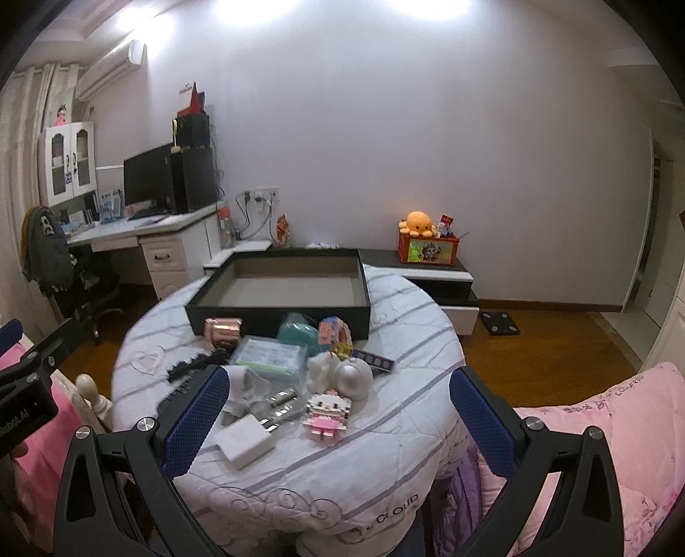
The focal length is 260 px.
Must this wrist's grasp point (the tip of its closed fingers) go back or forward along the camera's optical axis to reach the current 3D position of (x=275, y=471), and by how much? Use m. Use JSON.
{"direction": "forward", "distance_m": 0.070}

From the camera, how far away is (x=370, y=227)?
1578 mm

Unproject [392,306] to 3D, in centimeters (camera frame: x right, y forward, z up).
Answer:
(9.5, 45.5, -2.1)

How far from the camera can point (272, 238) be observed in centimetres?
165.3

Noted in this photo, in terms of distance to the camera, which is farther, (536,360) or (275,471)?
(536,360)

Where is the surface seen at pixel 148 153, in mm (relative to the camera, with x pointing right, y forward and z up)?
(-1261, 1238, 937)

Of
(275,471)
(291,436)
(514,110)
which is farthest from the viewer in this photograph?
(514,110)

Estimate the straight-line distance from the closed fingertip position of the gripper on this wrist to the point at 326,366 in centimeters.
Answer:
15.4

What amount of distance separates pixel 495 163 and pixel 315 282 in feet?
4.953

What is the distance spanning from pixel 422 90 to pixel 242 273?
145.8cm

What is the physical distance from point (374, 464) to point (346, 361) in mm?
116

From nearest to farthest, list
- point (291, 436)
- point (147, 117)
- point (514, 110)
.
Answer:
point (291, 436), point (514, 110), point (147, 117)

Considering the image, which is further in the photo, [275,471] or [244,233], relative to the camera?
[244,233]

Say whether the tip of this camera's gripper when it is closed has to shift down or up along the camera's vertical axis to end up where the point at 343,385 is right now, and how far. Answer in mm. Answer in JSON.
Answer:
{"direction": "down", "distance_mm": 62}

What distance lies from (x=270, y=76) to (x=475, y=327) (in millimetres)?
2052

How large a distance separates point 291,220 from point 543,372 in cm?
179.9

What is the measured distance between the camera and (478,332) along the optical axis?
59.25 inches

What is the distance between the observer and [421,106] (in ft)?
3.922

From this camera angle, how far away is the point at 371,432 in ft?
0.794

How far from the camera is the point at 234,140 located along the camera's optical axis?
1357 millimetres

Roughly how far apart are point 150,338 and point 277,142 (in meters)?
1.397

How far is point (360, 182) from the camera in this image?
1454 mm

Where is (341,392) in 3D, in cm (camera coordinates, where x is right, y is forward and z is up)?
(0.4, 27.3, -10.6)

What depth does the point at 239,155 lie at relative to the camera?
1404 millimetres

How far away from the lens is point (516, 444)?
0.056 metres

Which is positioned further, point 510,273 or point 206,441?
point 510,273

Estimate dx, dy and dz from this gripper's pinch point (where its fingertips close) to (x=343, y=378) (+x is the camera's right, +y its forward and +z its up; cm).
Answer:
(0.5, 14.2, -5.4)
